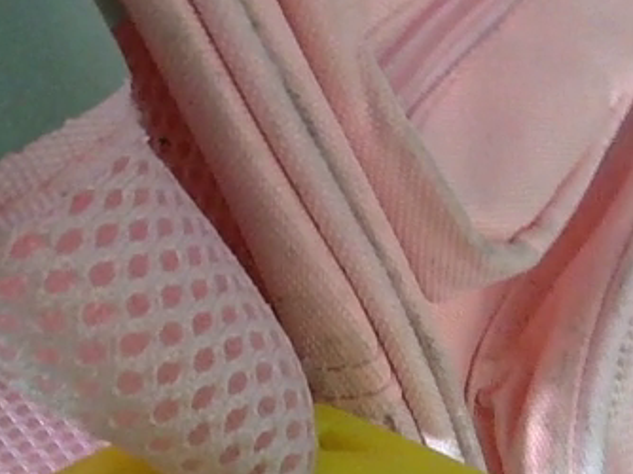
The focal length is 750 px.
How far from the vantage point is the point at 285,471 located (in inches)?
2.78

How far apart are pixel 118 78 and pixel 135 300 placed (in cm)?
1.8

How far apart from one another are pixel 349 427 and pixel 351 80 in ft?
0.138

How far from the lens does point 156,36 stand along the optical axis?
0.073 metres

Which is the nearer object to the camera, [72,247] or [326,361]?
[72,247]

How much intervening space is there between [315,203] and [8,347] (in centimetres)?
3.9

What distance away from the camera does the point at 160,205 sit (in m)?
0.062

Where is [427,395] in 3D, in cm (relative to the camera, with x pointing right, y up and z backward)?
(1.4, -2.0, -9.9)

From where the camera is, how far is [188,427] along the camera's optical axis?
64 mm

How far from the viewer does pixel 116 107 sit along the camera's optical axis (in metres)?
0.059

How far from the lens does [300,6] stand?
0.088m

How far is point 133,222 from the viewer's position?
0.060m

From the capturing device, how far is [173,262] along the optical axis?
0.062m

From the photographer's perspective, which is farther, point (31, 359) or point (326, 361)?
point (326, 361)

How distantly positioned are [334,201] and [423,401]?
0.030m

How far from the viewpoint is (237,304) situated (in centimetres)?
6.7

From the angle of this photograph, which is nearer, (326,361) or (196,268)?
(196,268)

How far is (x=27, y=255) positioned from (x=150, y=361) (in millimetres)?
14

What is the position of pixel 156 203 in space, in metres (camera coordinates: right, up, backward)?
(-0.013, 0.003, -0.062)

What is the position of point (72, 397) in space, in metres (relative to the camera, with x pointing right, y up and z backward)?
(-0.020, -0.013, -0.061)
